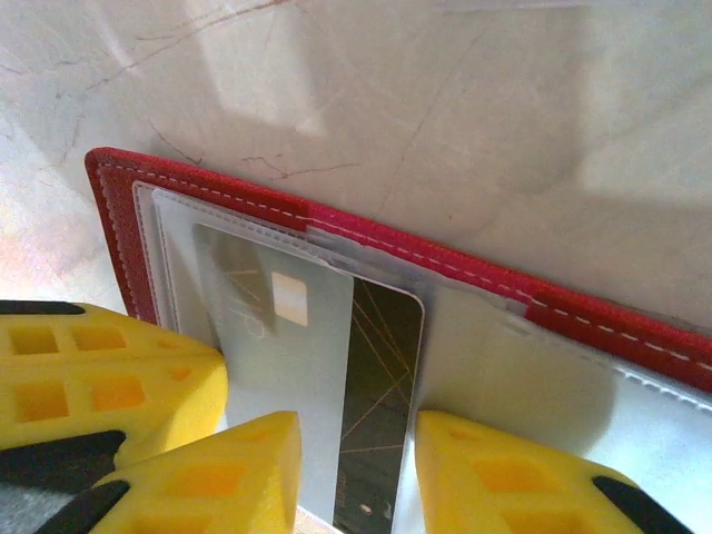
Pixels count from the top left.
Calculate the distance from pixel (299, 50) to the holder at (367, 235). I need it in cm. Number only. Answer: 3.3
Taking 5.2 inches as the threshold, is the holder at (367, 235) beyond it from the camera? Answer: no
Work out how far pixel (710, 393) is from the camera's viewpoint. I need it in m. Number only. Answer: 0.060
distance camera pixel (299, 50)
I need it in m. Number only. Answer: 0.071
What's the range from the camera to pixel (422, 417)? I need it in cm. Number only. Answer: 8.6
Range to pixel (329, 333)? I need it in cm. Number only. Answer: 9.1
